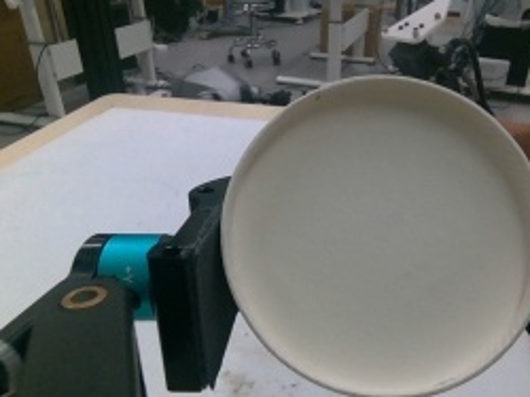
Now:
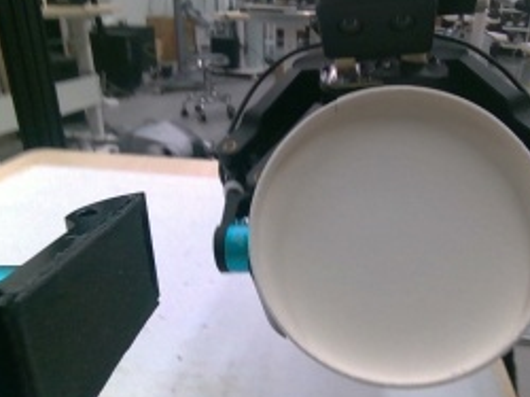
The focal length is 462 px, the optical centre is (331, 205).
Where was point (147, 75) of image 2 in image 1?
[194, 19]
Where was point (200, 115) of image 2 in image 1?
[246, 61]
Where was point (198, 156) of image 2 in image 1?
[247, 101]
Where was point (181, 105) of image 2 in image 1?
[227, 50]
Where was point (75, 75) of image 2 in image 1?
[128, 21]
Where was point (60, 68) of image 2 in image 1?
[114, 14]
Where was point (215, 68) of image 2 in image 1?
[260, 13]
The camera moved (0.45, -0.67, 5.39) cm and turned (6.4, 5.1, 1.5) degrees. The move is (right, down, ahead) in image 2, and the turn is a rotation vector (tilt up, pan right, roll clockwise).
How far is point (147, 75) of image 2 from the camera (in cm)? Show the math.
Match in image 1: (194, 19)
Lens distortion: small
Without the rotation = (194, 19) rotated by (-6.4, -5.1, -1.5) degrees = (150, 76)
Parallax in x = 150 - 147 = 3 px, too small to triangulate
Estimated depth ≈ 373.0 cm
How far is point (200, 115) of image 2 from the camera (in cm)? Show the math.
Match in image 1: (246, 61)
Lens distortion: small
Without the rotation = (246, 61) rotated by (-6.4, -5.1, -1.5) degrees = (203, 116)
Parallax in x = 203 - 200 = 3 px, too small to triangulate
Estimated depth ≈ 325.3 cm
